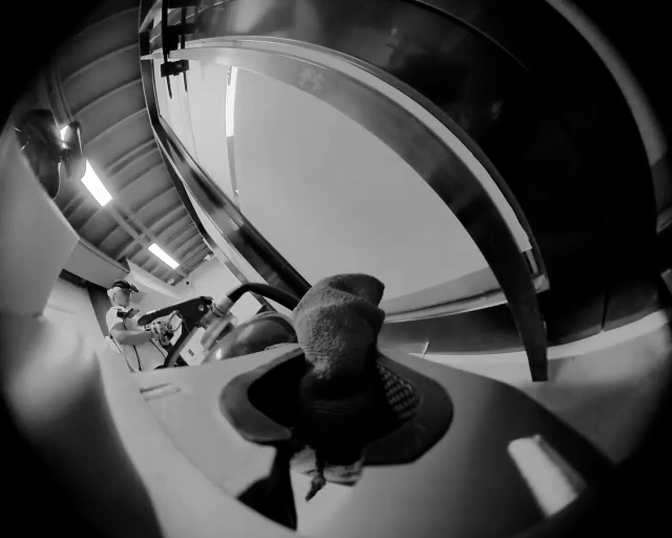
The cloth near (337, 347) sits eighty-four millimetres from the camera.
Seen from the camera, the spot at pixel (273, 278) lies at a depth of seven hundred two millimetres.
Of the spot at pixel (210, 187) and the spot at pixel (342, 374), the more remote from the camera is the spot at pixel (210, 187).
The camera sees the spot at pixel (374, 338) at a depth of ninety-seven millimetres.
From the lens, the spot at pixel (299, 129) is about two hundred eight millimetres away.
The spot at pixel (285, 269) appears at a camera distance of six hundred fifty-seven millimetres.
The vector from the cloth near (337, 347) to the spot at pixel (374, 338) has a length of twenty-seven millimetres.
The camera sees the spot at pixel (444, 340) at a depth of three hundred sixteen millimetres.
